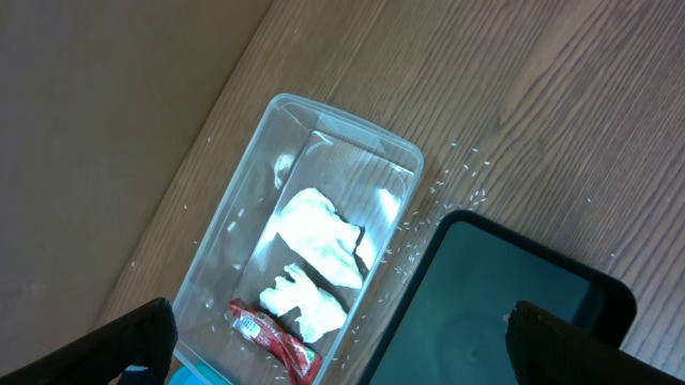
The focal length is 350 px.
Input: How far must the arm move sideways so the gripper is aligned with the red wrapper?
Output: 10.8 cm left
Input: For pointing straight at the red wrapper, is the needed shift up or down in the camera frame?
Output: Down
Input: Give the along-axis distance from the fingertip plane to the red wrapper.
Output: About 25.6 cm
